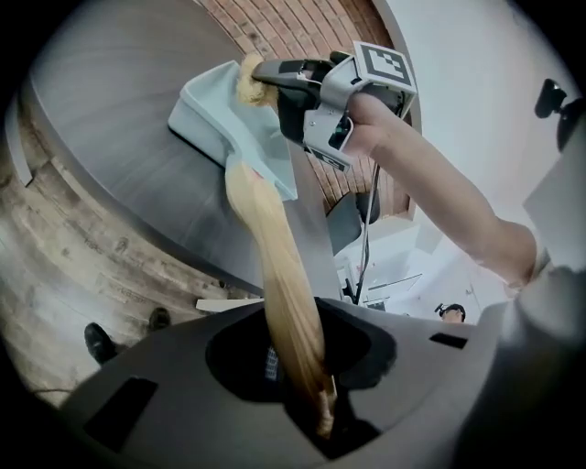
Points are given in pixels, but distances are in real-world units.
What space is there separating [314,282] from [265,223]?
0.685ft

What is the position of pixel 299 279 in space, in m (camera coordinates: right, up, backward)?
(0.002, -0.026, -0.074)

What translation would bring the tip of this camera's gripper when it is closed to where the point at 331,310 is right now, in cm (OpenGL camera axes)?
(1.4, 0.6, 3.4)

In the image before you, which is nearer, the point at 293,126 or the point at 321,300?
the point at 321,300

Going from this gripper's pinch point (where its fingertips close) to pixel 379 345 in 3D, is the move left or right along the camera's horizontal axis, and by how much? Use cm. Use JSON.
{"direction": "right", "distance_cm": 2.5}

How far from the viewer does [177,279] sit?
61.6cm

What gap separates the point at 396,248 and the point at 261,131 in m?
1.506

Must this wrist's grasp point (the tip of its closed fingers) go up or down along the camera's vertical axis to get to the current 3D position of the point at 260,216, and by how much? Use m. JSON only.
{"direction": "up", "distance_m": 0.063}

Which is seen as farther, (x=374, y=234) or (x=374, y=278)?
(x=374, y=278)

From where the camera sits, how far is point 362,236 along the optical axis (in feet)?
3.842

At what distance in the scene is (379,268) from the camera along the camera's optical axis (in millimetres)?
1442

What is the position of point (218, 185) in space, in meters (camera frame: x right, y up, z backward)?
(-0.066, 0.040, -0.106)

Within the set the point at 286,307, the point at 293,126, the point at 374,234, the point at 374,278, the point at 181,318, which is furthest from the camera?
the point at 374,278

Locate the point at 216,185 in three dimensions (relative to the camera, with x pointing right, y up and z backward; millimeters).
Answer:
(-67, 40, -105)

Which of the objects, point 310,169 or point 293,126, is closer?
point 293,126

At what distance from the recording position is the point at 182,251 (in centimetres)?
7.1

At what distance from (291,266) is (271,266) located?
11 millimetres

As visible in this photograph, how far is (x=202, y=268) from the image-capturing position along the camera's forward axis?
0.285ft

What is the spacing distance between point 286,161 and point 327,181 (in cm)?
76.4

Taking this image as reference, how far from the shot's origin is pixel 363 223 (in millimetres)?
1112

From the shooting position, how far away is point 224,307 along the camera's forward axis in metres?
0.589

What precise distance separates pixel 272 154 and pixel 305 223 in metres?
0.160

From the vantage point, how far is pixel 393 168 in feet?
0.405

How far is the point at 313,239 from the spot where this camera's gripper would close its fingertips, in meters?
0.230

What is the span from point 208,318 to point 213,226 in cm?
6.1

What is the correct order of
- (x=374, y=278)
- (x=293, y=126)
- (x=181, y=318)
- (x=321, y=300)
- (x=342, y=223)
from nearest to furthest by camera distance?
(x=321, y=300), (x=293, y=126), (x=181, y=318), (x=342, y=223), (x=374, y=278)

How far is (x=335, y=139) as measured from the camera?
4.90 inches
